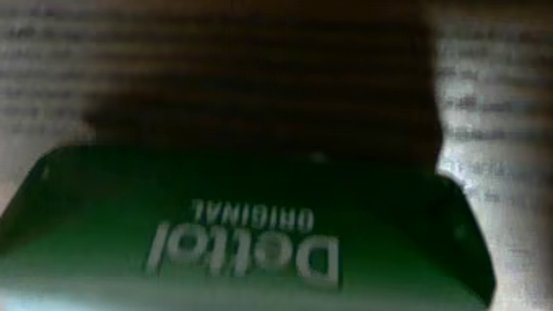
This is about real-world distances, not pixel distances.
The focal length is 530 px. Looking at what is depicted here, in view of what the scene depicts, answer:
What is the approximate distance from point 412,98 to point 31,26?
0.049 meters

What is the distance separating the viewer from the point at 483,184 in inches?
3.06

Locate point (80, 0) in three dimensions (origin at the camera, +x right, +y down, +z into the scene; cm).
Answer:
(-2.3, -1.8, 6.3)

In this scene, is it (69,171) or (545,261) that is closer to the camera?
(69,171)

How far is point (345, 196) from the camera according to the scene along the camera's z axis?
6.6cm

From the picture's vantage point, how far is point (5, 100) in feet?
0.238

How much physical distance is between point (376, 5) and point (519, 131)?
28 millimetres

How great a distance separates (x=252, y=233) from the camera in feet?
0.198

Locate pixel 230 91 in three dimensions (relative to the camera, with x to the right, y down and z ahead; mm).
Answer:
(-6, -8, 70)

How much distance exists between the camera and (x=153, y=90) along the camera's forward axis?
2.76 inches

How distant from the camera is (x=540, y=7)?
6.0cm

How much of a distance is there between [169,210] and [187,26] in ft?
0.073

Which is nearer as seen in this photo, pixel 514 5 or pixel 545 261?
pixel 514 5

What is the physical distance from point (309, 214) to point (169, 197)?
1.7cm

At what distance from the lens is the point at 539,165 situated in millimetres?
75

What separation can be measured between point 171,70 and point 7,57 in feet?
0.069

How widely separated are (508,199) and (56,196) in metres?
0.064

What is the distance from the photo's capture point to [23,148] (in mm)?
78

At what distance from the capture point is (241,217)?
2.43 inches

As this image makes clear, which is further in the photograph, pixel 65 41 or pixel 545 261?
pixel 545 261

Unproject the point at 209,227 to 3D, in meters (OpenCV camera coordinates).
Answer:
(-0.008, 0.008, 0.061)
